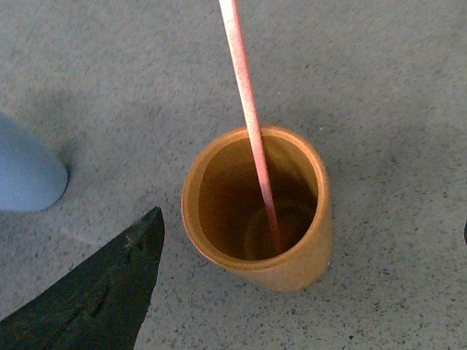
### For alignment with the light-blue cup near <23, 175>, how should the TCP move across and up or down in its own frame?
left 222 millimeters, down 112 millimeters

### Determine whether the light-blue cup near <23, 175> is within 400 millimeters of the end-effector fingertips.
yes

